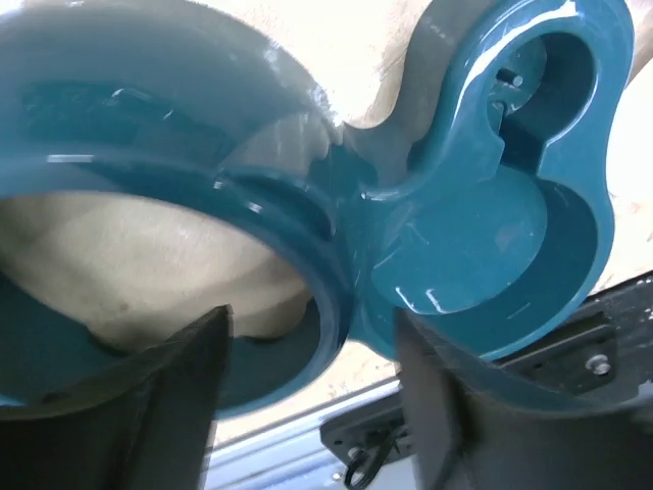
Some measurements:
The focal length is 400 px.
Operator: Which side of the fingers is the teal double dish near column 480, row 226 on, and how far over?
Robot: right by 7.5 centimeters
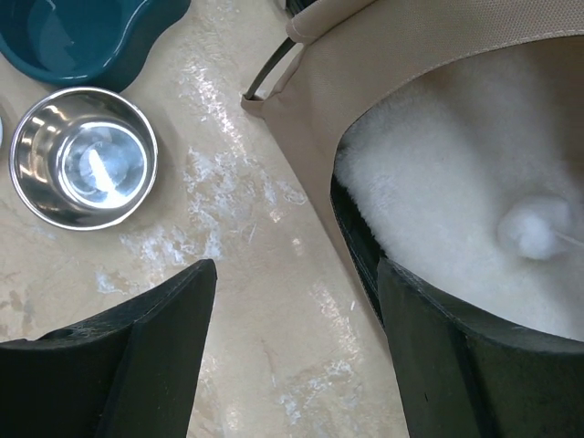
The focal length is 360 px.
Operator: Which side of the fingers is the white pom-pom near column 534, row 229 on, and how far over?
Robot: right by 13.4 centimeters
